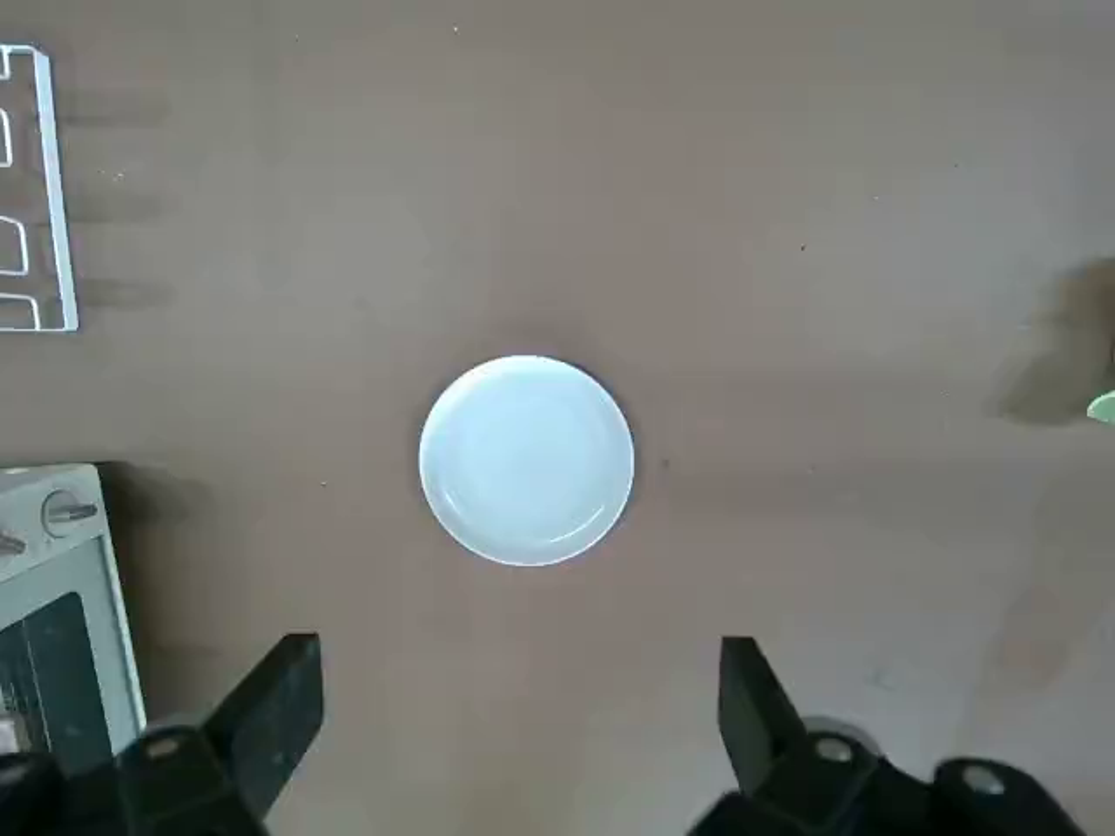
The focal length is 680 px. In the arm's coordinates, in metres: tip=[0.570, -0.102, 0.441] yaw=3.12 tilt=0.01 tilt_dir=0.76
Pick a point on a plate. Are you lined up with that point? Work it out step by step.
Plate: at (528, 448)
Going straight down, the gripper lands at: (563, 419)
Error right in the picture ≈ -0.030 m
Error up in the picture ≈ -0.025 m
Picture right, in the arm's axes = (cos(yaw), sin(yaw)) = (cos(3.12), sin(3.12)) = (-1.000, 0.022)
Picture up, in the arm's axes = (-sin(yaw), cos(yaw)) = (-0.022, -1.000)
Move = error right × picture right + error up × picture up = -0.030 × (-1.000, 0.022) + (-0.025) × (-0.022, -1.000) = (0.031, 0.024) m
New position = tip + move = (0.570, -0.102) + (0.031, 0.024) = (0.601, -0.078) m
Length of the move = √(0.031² + 0.024²) = 0.039 m
Lined up (within 0.02 m)? 0.039 ≥ 0.02, so no
